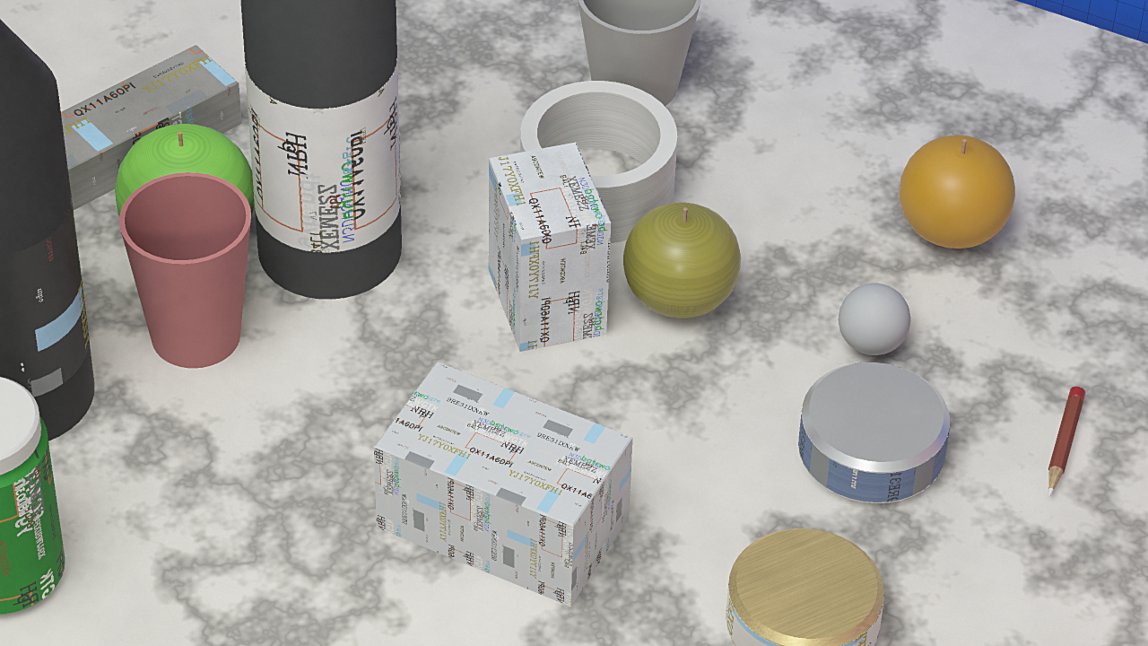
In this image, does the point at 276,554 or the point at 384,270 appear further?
the point at 384,270

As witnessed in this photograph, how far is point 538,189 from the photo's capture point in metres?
1.900

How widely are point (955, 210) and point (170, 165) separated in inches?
18.52

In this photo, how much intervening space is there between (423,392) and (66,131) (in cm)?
33.7

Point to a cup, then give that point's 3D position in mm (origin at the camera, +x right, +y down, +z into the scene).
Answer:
(189, 264), at (-218, -33, 1848)

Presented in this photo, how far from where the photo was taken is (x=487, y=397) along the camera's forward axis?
182.0cm

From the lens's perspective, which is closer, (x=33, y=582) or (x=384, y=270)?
(x=33, y=582)

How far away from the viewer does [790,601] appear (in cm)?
176.8

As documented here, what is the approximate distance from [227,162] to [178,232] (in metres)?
0.056

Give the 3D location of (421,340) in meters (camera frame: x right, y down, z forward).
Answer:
(-0.091, 0.010, 1.945)

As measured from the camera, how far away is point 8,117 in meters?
1.713

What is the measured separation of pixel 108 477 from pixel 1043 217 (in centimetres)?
60.2

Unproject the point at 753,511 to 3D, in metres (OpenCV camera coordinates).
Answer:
(0.102, 0.107, 1.858)

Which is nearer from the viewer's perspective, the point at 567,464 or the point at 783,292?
the point at 567,464

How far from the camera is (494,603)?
5.930 feet

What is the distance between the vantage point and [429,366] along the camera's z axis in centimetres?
193.1

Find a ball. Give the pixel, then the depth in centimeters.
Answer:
[874,318], 191.4 centimeters

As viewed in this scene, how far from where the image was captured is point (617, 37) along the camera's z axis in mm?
2031

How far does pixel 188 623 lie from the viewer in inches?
70.60
